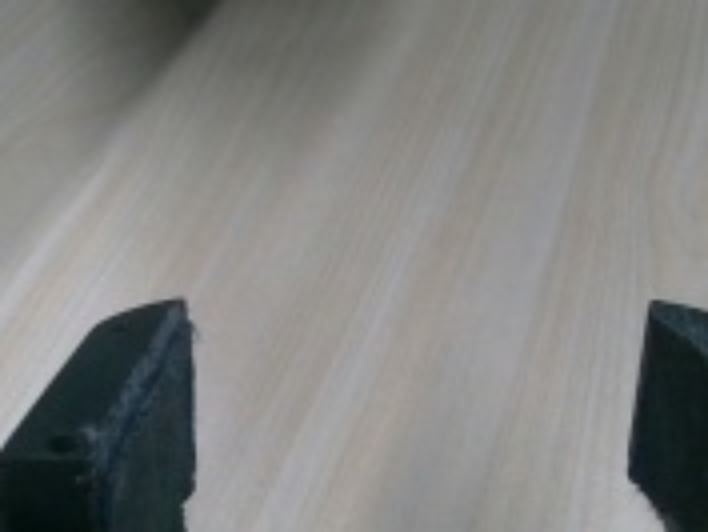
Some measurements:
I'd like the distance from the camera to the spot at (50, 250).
22.2 centimetres.

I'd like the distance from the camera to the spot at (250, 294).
21.5 centimetres.

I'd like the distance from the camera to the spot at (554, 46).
28.2 centimetres.

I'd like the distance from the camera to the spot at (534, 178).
24.4 centimetres.

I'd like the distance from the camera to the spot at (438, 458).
18.7 centimetres.

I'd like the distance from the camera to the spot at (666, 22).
29.2 centimetres.

